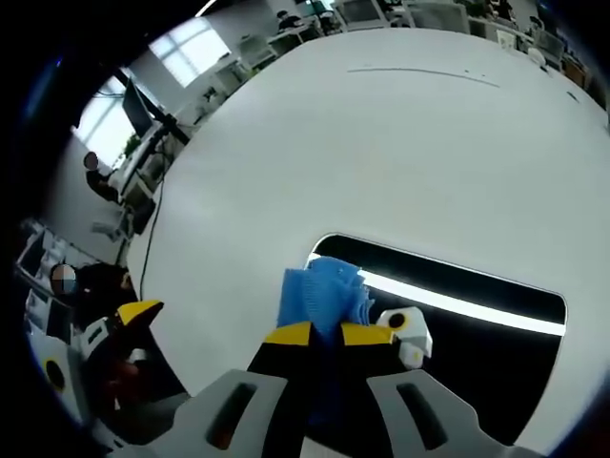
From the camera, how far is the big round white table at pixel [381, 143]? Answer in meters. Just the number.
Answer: 0.190
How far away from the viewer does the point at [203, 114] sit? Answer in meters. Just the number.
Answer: 3.600
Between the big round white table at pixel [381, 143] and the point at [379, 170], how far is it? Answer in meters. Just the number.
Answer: 0.039
